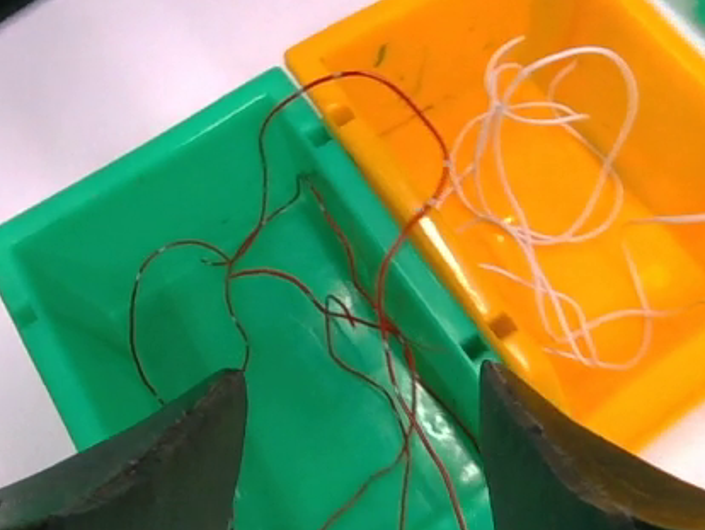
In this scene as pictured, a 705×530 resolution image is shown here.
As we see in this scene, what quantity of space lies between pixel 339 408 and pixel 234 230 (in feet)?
0.284

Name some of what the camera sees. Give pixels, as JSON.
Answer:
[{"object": "red cables", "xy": [353, 370]}, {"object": "whitish cables", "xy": [566, 237]}]

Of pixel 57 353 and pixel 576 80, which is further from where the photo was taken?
pixel 576 80

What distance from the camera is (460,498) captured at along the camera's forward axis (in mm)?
247

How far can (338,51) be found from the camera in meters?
0.237

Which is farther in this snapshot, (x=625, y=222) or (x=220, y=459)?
(x=625, y=222)

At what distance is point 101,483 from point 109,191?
0.545 feet

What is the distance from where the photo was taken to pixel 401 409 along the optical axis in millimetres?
264

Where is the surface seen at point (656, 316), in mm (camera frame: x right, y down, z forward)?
(122, 20, 262)

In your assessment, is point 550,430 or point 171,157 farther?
point 171,157

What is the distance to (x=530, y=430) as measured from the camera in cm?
10.0

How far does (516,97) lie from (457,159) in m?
0.040

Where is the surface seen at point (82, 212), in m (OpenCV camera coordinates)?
(-0.092, -0.018, 0.234)

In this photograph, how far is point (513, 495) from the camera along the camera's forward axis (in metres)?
0.107

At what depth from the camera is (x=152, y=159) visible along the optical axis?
0.235 m

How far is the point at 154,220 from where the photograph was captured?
256 mm

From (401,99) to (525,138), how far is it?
0.061 meters

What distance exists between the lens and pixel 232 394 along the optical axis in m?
0.135
